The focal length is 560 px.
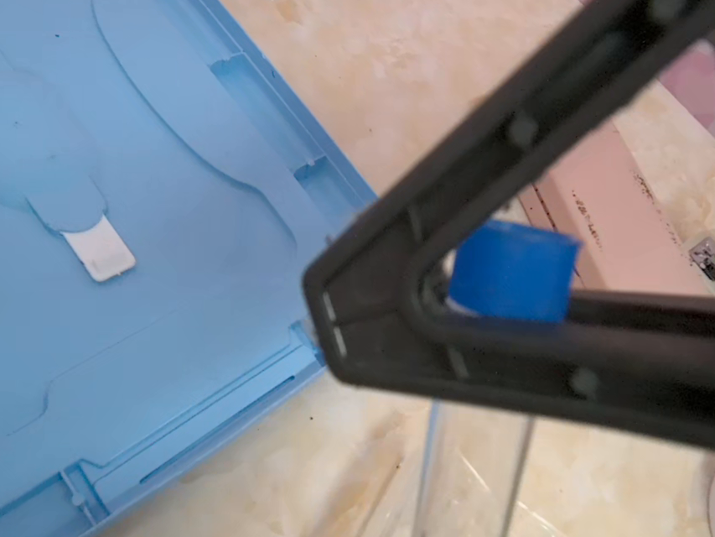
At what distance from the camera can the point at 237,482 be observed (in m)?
0.217

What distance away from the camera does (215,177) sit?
0.933 feet

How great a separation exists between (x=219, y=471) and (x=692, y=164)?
14.86 inches

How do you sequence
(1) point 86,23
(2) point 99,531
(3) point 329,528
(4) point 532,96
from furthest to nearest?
(1) point 86,23 → (3) point 329,528 → (2) point 99,531 → (4) point 532,96

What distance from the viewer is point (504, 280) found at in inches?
2.72

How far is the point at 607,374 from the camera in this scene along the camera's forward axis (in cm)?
6.0

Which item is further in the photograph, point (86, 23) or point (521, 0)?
point (521, 0)

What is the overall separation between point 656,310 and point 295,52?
1.024 ft

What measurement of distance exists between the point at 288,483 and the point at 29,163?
17.5 cm

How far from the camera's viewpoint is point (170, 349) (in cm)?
23.3

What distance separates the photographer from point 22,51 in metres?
0.293

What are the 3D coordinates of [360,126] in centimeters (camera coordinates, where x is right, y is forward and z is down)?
(0.2, 33.8, -7.4)

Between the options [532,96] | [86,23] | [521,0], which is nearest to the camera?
[532,96]

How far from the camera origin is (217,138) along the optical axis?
29.6 cm

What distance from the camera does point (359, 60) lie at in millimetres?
367

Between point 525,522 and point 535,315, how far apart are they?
0.660ft

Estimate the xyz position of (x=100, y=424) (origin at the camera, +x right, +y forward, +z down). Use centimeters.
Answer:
(-9.7, 21.0, 5.6)

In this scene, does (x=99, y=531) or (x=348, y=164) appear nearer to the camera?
(x=99, y=531)

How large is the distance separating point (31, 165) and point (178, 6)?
0.422 ft

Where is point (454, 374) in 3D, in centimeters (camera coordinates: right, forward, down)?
(1.2, 6.7, 1.2)

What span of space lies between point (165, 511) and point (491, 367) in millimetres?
181

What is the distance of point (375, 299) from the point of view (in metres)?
0.069

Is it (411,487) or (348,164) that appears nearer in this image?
(411,487)
